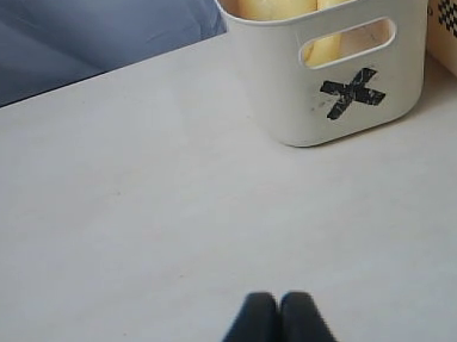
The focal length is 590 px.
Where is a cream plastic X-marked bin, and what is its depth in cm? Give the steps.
Location: (306, 105)
Endpoints: (228, 32), (425, 32)
Apparent span = 425 − 228 = 197 px
Actual span ≈ 16.2 cm
Depth = focal length × actual span / apparent span = 590 × 16.2 / 197 = 48.5 cm
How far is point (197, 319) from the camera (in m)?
0.440
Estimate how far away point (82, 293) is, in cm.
47.7
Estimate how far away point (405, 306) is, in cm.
41.5
